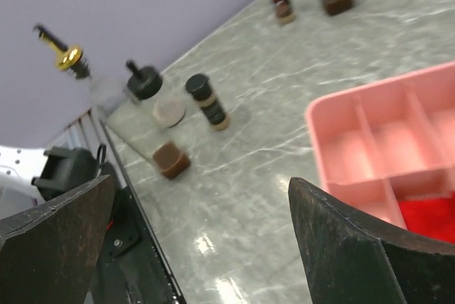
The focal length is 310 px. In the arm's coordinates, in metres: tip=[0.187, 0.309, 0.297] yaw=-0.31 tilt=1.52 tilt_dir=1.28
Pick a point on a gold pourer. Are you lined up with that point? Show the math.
Gold pourer: at (70, 59)
Going straight down, the gripper lands at: (306, 297)
Error right in the picture ≈ -0.175 m
Error up in the picture ≈ 0.210 m
Picture right, in the arm's axes = (cos(yaw), sin(yaw)) = (cos(-0.31), sin(-0.31)) = (0.952, -0.305)
Picture up, in the arm's axes = (-sin(yaw), cos(yaw)) = (0.305, 0.952)
Move = error right × picture right + error up × picture up = -0.175 × (0.952, -0.305) + 0.210 × (0.305, 0.952) = (-0.103, 0.253) m
Target = tip + move = (0.187, 0.309) + (-0.103, 0.253) = (0.084, 0.562) m
Distance to move = √((-0.103)² + 0.253²) = 0.273 m
Lined up (within 0.02 m)? 0.273 ≥ 0.02, so no
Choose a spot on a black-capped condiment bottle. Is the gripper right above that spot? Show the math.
Black-capped condiment bottle: at (198, 85)
Going straight down, the gripper lands at: (306, 297)
Error right in the picture ≈ -0.093 m
Error up in the picture ≈ 0.285 m
Picture right, in the arm's axes = (cos(yaw), sin(yaw)) = (cos(-0.31), sin(-0.31)) = (0.952, -0.305)
Picture up, in the arm's axes = (-sin(yaw), cos(yaw)) = (0.305, 0.952)
Move = error right × picture right + error up × picture up = -0.093 × (0.952, -0.305) + 0.285 × (0.305, 0.952) = (-0.002, 0.300) m
Target = tip + move = (0.187, 0.309) + (-0.002, 0.300) = (0.185, 0.609) m
Distance to move = √((-0.002)² + 0.300²) = 0.300 m
Lined up (within 0.02 m)? 0.300 ≥ 0.02, so no
